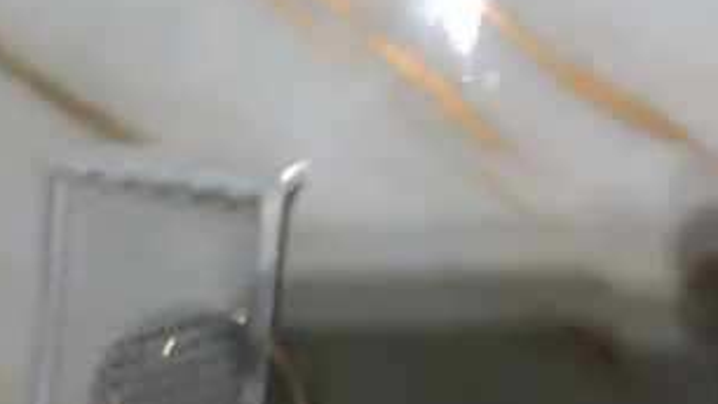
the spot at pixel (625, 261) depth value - 28 centimetres
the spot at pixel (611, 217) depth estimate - 28 centimetres
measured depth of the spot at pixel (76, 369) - 29 centimetres
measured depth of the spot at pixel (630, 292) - 28 centimetres
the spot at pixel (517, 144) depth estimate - 28 centimetres
